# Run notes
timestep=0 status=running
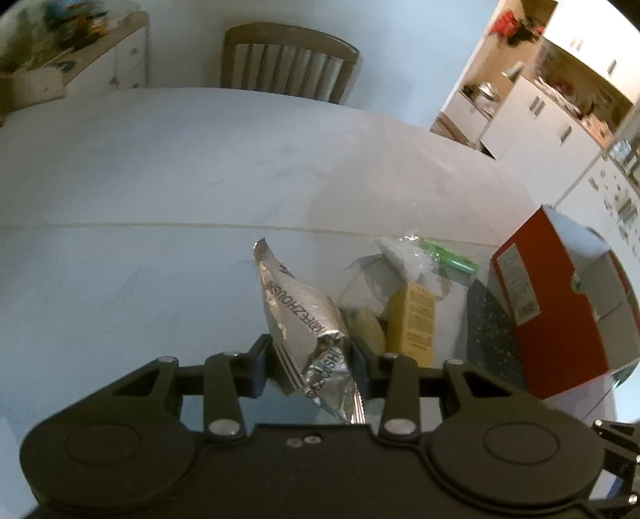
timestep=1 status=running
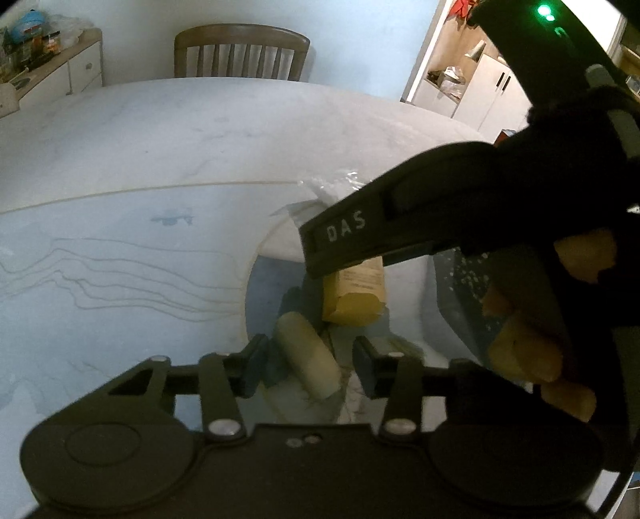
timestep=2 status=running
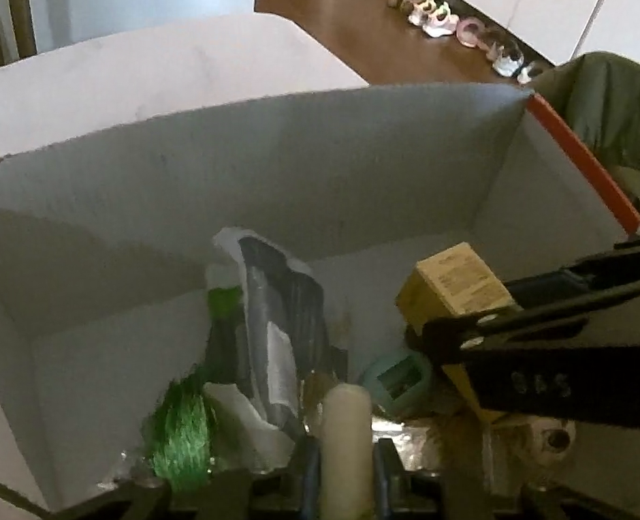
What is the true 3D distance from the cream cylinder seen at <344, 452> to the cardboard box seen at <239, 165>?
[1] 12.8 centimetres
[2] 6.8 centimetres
[1]
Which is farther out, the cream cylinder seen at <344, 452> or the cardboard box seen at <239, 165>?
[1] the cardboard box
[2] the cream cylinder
[1]
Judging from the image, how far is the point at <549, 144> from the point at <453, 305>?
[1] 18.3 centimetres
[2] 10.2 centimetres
[2]
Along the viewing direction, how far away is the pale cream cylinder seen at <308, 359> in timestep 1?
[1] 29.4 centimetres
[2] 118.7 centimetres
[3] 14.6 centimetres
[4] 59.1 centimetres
[3]
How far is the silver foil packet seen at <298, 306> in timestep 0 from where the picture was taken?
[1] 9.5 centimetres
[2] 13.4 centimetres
[2]
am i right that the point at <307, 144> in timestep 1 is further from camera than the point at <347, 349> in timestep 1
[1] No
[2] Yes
[2]
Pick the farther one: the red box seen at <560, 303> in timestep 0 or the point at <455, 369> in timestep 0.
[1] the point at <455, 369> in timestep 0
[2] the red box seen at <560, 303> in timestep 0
[2]
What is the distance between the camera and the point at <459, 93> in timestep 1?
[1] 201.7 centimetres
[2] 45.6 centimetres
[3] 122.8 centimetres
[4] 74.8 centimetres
[1]
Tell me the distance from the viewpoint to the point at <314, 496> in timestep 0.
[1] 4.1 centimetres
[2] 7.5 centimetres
[1]
